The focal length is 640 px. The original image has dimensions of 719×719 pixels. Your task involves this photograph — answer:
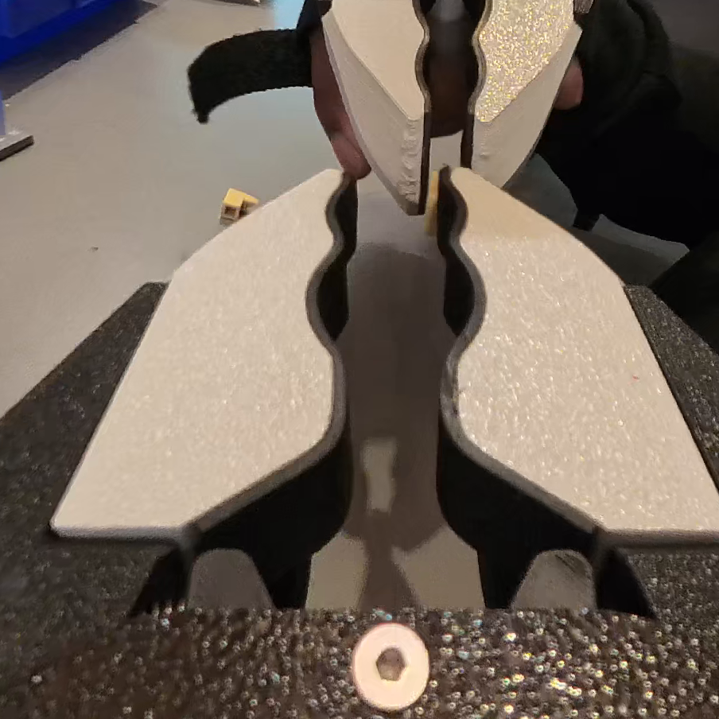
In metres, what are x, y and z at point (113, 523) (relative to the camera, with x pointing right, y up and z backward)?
(-0.024, -0.015, -0.069)

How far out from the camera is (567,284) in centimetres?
9.2

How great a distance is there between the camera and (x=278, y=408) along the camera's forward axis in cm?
7.8

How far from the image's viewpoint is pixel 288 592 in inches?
7.27

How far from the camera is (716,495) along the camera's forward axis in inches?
2.68

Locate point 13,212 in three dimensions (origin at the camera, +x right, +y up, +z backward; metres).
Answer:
(-0.137, 0.061, -0.257)

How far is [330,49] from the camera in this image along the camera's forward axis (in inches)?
5.92

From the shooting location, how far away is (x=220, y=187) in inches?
11.92

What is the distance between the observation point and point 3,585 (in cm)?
6.5

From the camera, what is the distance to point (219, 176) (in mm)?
308

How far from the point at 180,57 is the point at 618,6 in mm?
269

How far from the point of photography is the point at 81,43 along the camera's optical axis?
0.369m

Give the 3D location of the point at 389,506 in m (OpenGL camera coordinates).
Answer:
(0.010, -0.042, -0.210)
